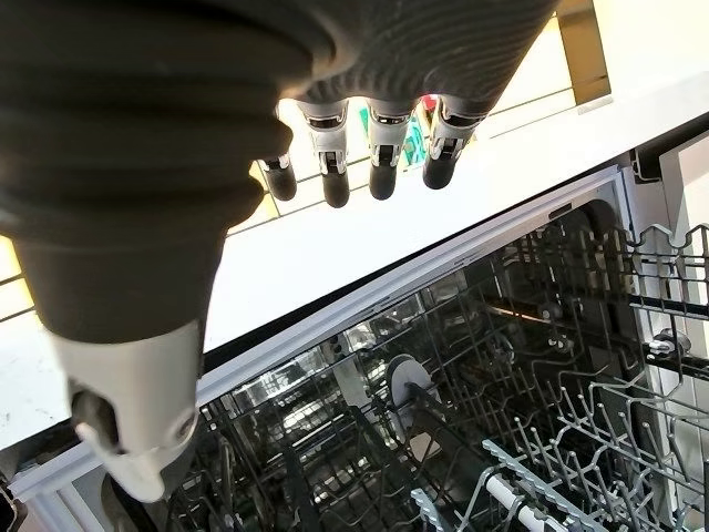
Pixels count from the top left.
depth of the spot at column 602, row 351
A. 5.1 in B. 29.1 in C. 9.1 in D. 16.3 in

D

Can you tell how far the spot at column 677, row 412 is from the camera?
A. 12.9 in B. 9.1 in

A

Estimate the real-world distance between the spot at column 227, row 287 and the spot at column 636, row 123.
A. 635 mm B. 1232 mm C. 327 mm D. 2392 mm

C

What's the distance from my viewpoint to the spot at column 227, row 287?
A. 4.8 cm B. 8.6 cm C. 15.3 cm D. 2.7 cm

C

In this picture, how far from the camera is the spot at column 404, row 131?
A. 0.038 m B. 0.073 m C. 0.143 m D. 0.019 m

C

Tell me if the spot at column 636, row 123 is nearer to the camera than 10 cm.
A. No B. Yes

A

